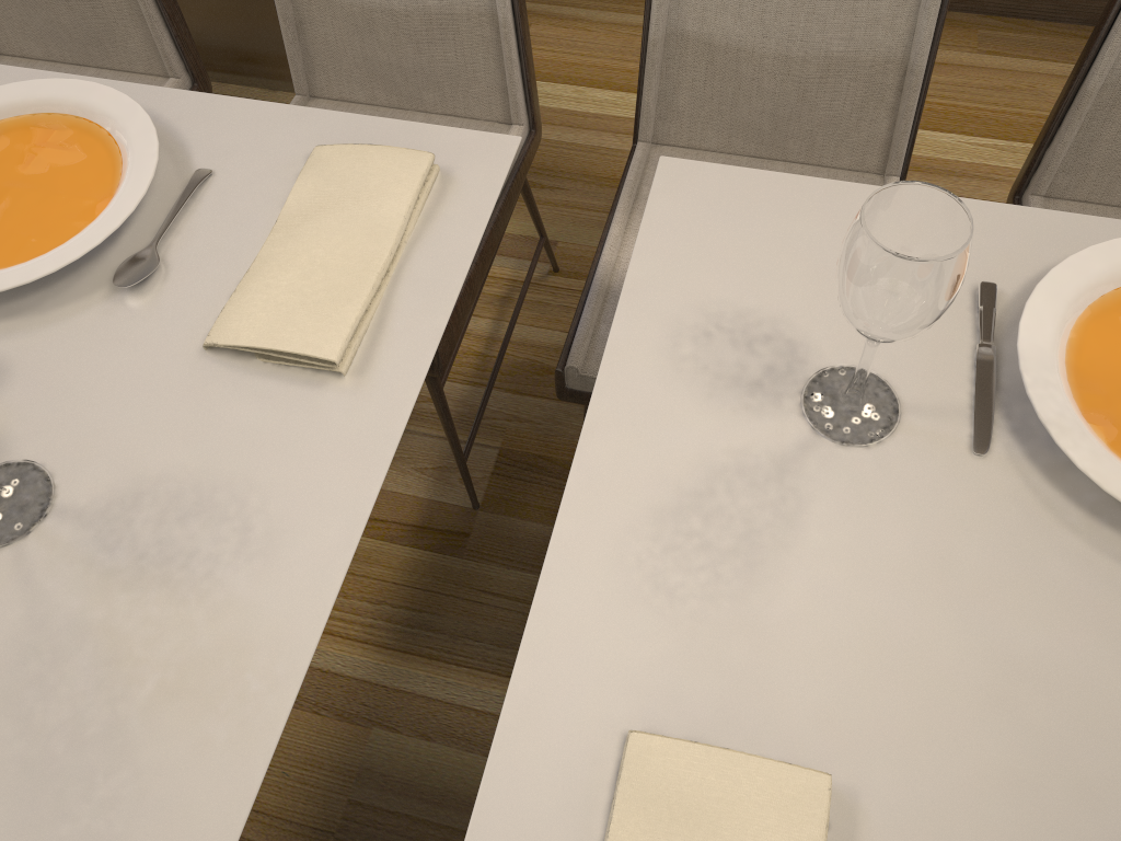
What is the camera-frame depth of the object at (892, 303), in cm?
74.3
